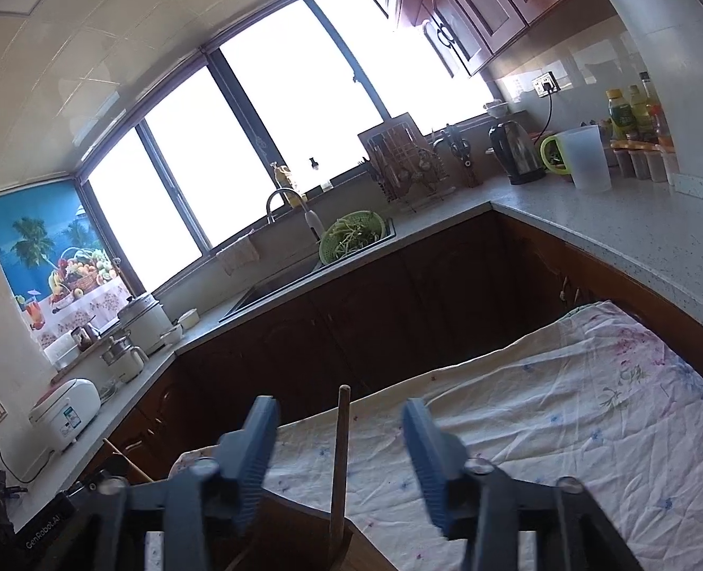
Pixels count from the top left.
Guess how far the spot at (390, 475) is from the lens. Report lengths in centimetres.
31.3 centimetres.
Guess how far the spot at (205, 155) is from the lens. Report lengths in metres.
1.728 metres.
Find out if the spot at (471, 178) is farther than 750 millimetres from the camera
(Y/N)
Y.
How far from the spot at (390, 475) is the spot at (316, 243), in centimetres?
138.9 centimetres.
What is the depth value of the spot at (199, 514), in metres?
0.053 metres.
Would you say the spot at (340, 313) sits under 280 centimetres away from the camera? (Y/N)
Y.
